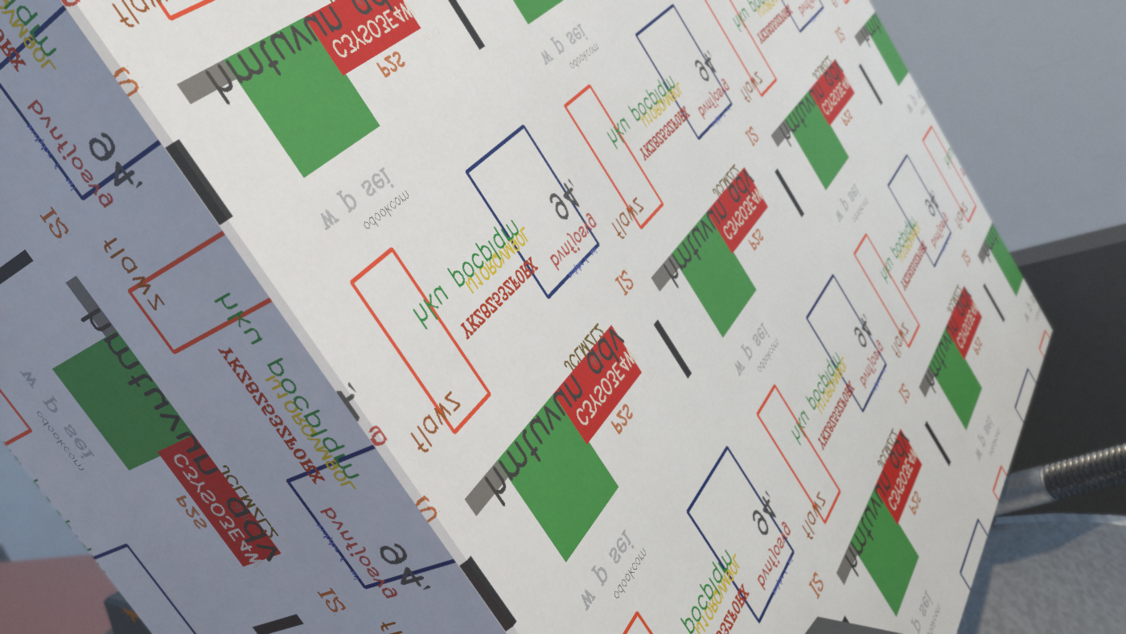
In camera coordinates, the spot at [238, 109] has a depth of 5.8 inches.
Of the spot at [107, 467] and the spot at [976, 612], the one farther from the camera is the spot at [976, 612].
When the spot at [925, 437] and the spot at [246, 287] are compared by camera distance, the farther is the spot at [925, 437].
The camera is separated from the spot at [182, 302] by 5.9 inches.
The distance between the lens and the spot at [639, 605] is 6.8 inches.
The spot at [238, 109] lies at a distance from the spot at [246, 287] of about 0.8 inches.
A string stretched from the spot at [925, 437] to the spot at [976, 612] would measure 2.5 inches.
